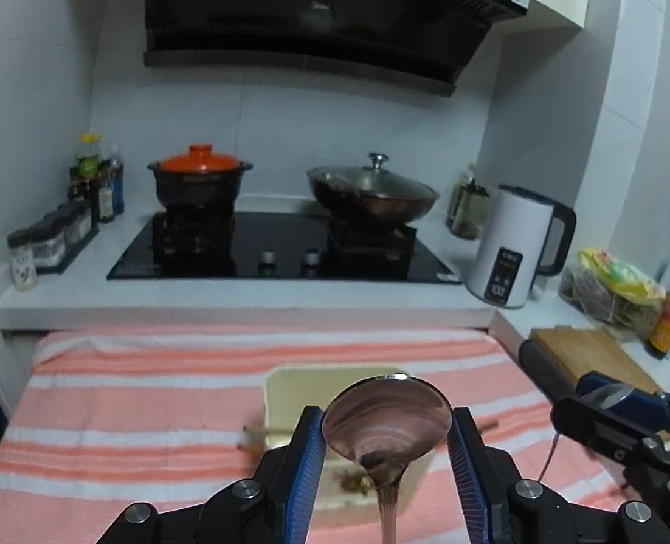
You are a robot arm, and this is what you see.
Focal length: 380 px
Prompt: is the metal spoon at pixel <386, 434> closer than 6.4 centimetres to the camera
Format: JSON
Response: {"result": false}

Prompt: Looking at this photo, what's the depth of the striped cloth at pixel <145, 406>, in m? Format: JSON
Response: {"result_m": 0.453}

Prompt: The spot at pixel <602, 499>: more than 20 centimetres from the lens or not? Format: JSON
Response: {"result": true}

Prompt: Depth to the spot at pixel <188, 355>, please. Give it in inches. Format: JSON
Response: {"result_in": 22.0}

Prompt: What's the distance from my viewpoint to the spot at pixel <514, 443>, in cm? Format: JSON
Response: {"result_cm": 45.8}

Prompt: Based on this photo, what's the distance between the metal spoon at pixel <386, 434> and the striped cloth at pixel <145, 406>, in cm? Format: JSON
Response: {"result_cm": 46.7}

